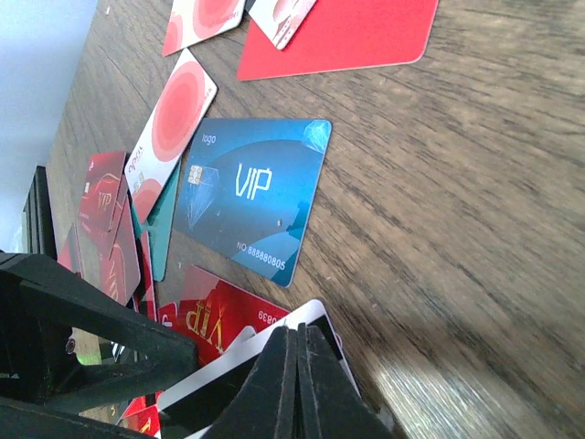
jaw alignment to the white VIP card at 279,18: 0.7 centimeters to the left and 8.4 centimeters up
approach-axis distance from the gripper tips to the white VIP card at 279,18: 8.2 centimeters
